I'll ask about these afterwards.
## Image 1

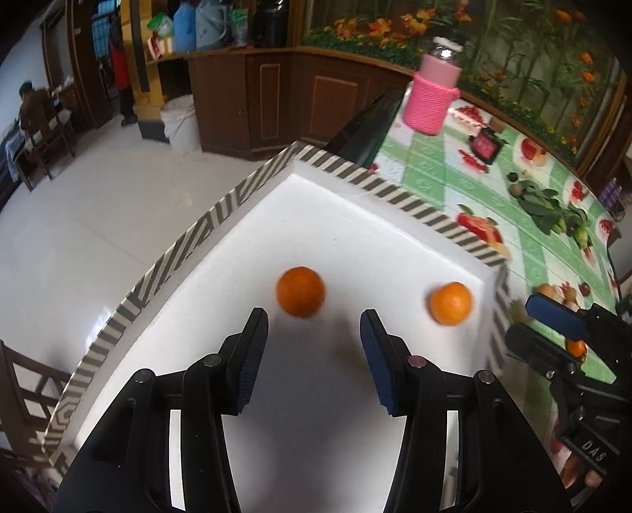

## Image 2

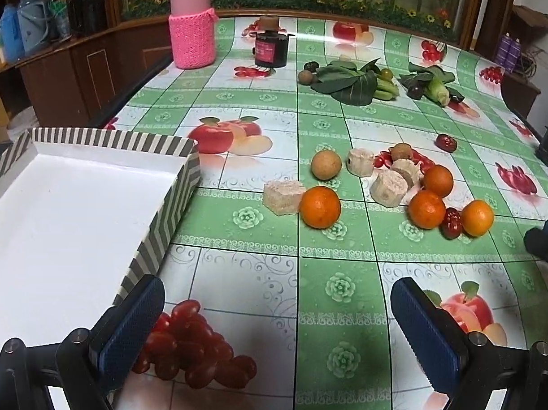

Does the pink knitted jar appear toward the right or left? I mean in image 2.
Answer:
Left.
